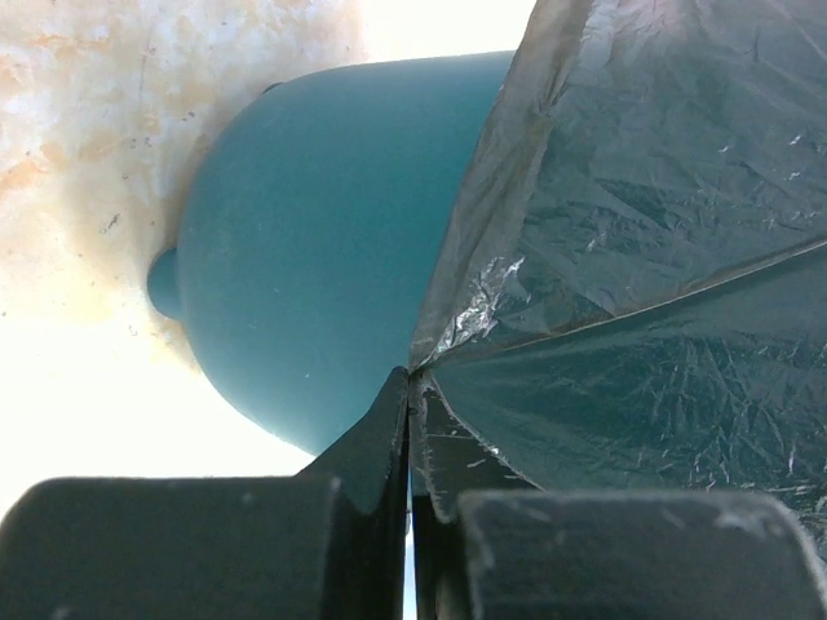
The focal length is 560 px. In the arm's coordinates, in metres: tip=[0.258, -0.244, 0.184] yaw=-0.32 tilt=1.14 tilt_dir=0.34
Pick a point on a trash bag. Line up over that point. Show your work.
Trash bag: pixel (681, 332)
Spot straight below the gripper: (58, 299)
Gap right in the image ≈ 0.024 m
Gap up in the image ≈ 0.017 m (measured parallel to the ground, though from here the point appears below the landing spot)
Image right, in the arm's axes = (cos(yaw), sin(yaw)) = (cos(-0.32), sin(-0.32)) = (0.949, -0.315)
Image up, in the arm's axes = (-sin(yaw), cos(yaw)) = (0.315, 0.949)
Move = gap right * image right + gap up * image up = 0.024 * (0.949, -0.315) + 0.017 * (0.315, 0.949) = (0.028, 0.009) m
Goal = tip + move = (0.258, -0.244) + (0.028, 0.009) = (0.286, -0.235) m
Length of the move = sqrt(0.028^2 + 0.009^2) = 0.029 m
Lined up to begin with (within 0.02 m)? 0.029 >= 0.02, so no
